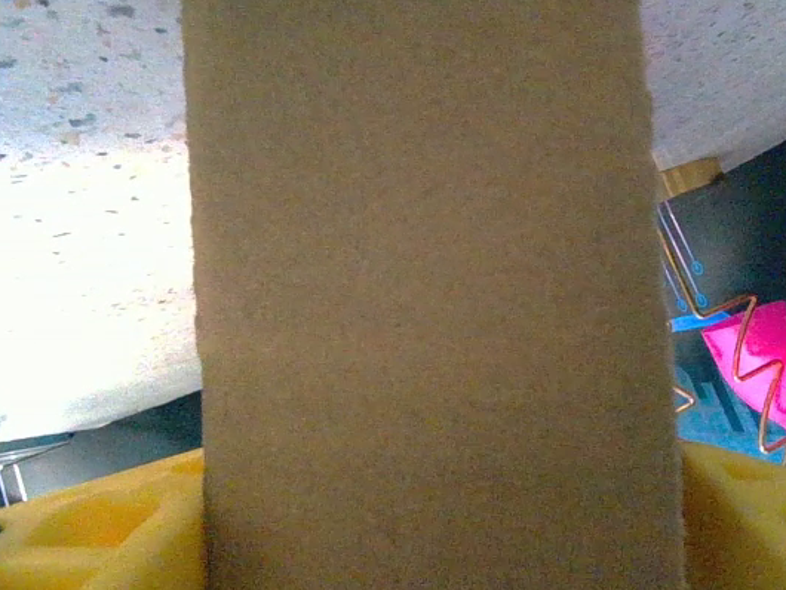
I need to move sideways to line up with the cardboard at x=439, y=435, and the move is 3mm to the left.
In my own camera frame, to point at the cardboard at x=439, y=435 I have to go up.
